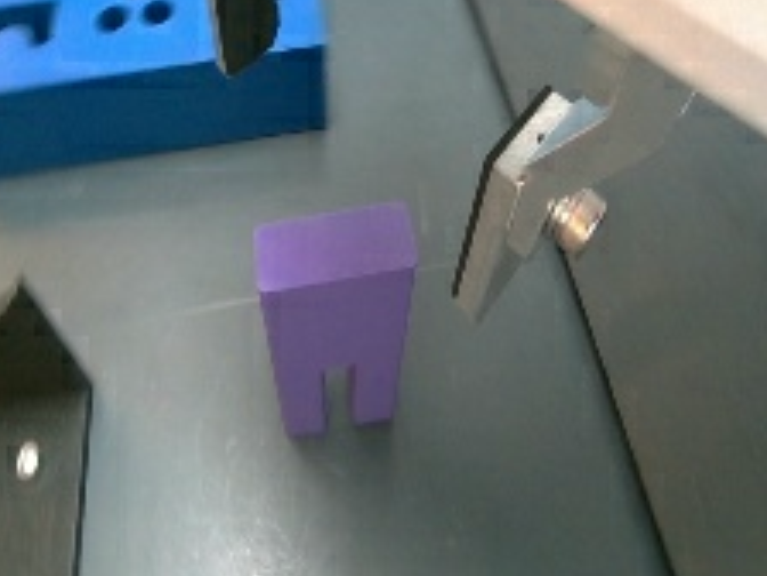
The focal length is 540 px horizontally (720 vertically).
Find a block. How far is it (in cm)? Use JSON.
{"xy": [333, 289], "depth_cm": 17.6}
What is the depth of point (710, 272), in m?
0.23
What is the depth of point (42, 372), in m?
0.24
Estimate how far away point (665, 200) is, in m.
0.25
